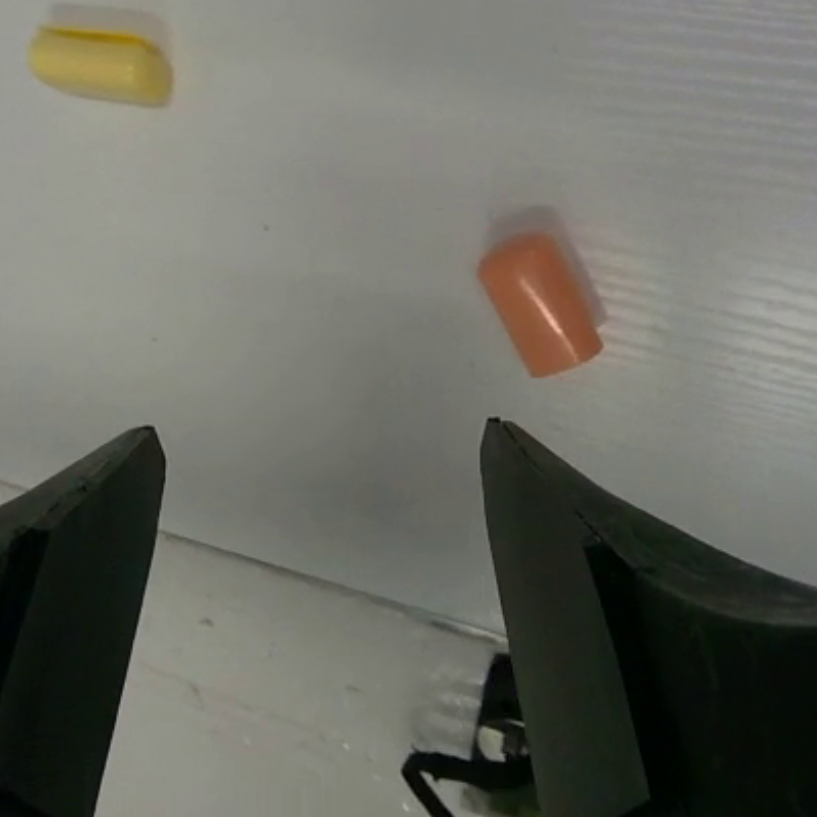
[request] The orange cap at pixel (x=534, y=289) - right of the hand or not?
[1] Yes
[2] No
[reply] [1]
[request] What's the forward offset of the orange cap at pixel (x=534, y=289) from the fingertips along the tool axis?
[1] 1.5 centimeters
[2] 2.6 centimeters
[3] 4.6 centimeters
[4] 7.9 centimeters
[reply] [4]
